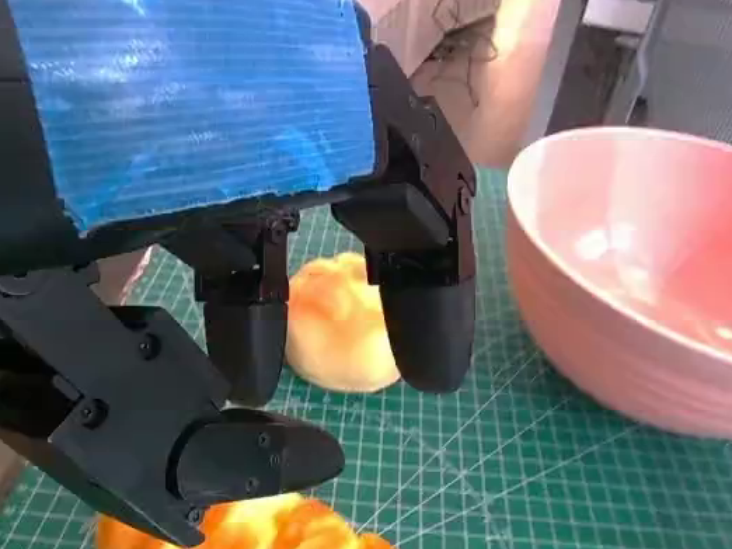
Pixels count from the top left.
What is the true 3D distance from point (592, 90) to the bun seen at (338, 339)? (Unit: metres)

1.358 metres.

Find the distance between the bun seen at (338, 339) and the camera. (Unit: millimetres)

266 millimetres.

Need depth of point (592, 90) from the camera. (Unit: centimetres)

138.3 centimetres.

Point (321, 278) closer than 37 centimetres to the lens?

Yes.

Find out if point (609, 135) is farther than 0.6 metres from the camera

No.

